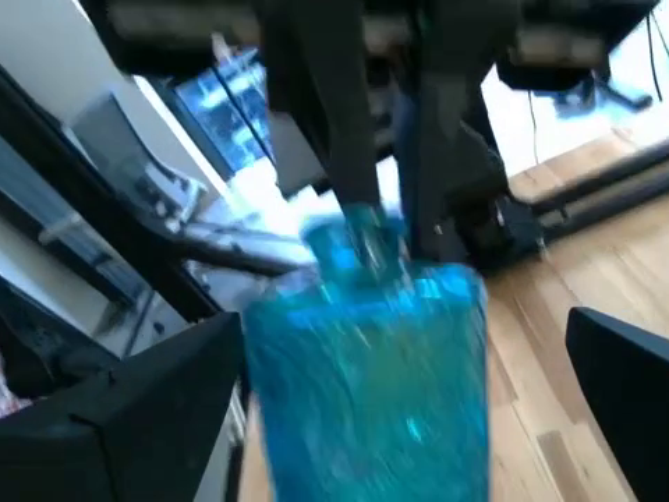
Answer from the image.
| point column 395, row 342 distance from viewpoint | 10.2cm |
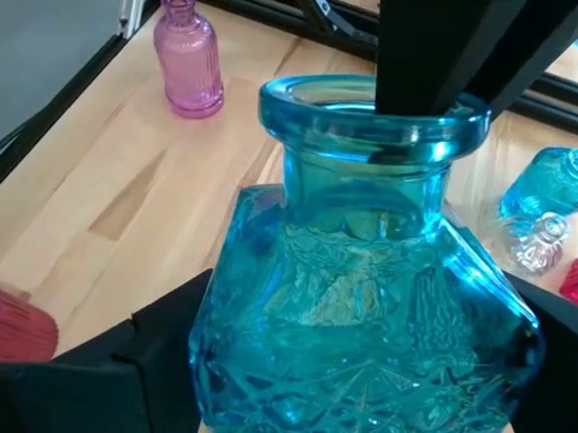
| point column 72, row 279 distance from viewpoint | 36.0cm |
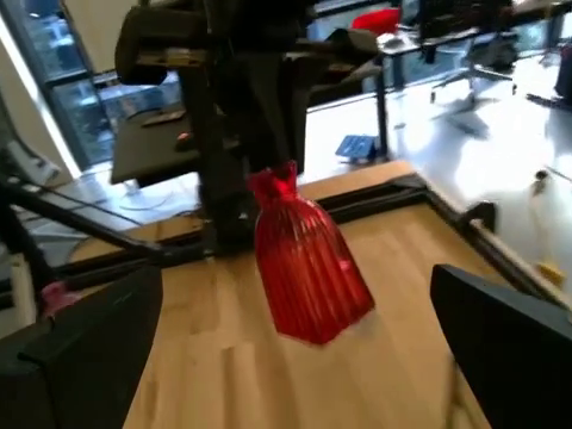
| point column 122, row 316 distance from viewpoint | 7.9cm |
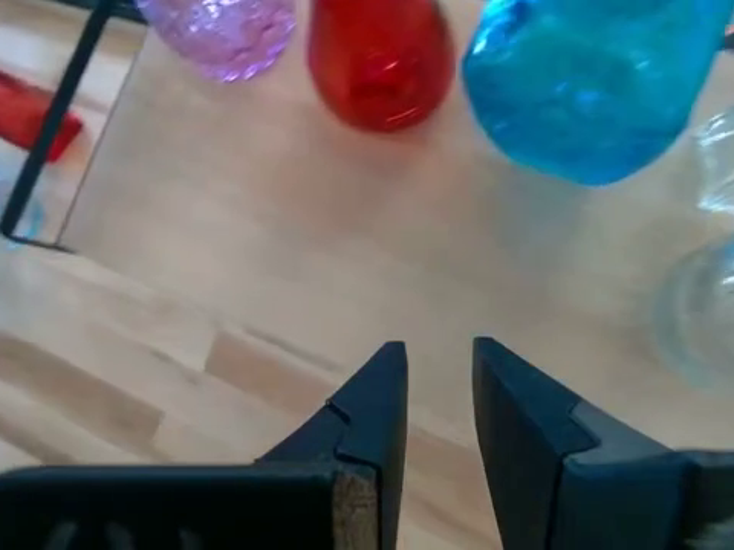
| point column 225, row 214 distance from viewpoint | 26.6cm |
